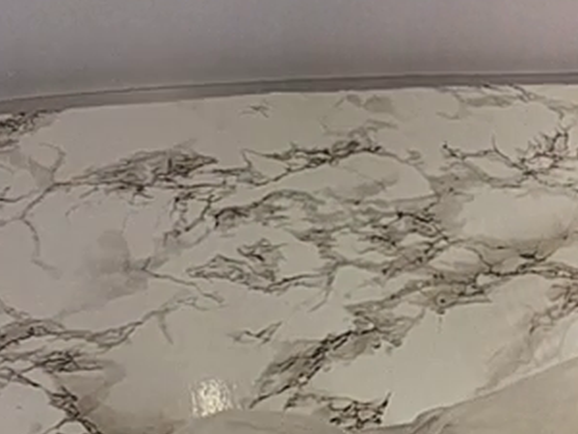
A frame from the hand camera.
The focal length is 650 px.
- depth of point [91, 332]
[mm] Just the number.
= 424
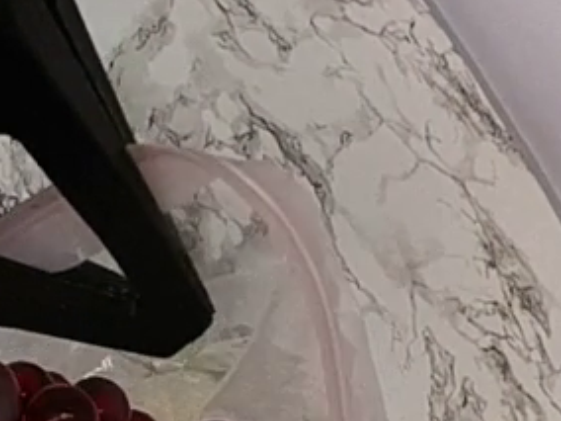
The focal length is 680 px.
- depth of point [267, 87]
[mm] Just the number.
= 490
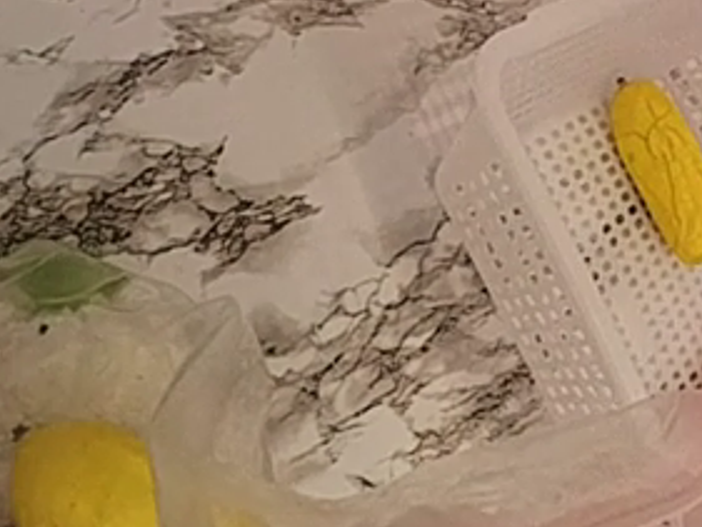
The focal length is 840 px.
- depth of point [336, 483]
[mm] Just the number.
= 388
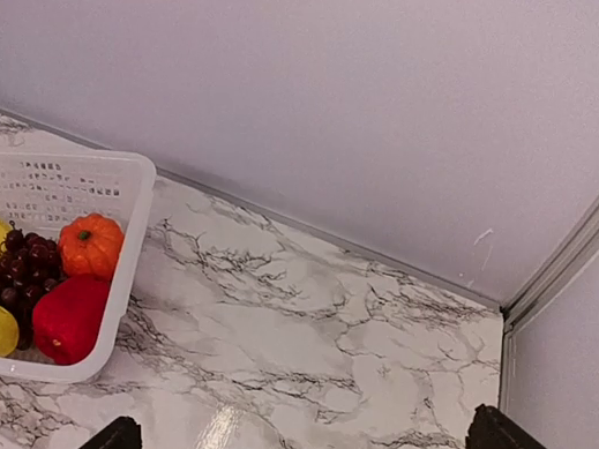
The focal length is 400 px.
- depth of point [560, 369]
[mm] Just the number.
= 352
